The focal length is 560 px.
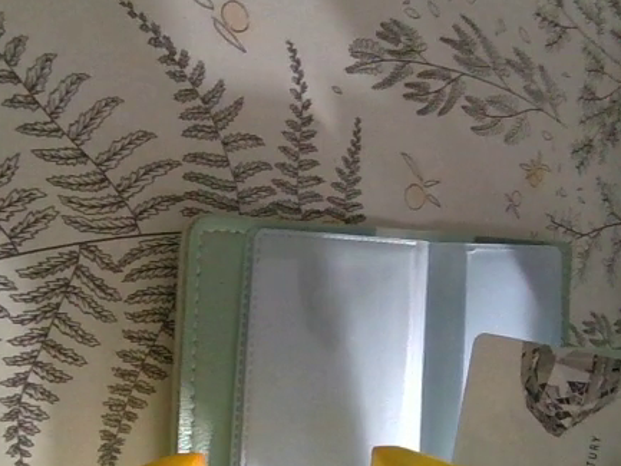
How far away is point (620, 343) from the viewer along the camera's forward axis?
9.82 inches

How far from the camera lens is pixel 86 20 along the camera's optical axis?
114mm

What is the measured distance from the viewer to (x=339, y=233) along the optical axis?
143 mm

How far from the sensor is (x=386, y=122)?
165 mm

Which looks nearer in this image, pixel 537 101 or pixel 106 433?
pixel 106 433

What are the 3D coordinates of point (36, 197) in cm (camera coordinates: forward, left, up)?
(10.6, 5.3, 0.7)

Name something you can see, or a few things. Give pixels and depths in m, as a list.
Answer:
- card holder (346, 359): 0.140 m

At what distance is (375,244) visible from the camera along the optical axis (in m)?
0.15

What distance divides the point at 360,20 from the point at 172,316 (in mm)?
96

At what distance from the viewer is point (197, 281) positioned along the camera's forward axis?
120 millimetres

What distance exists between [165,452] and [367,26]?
0.406ft

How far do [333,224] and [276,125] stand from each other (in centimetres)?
3.0

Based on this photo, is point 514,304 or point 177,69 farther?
point 514,304

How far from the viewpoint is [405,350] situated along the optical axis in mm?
152

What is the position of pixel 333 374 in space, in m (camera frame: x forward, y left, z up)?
(0.138, -0.006, -0.036)

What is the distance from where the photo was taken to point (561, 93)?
0.22 metres

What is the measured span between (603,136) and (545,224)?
5.6 cm

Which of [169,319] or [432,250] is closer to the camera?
[169,319]
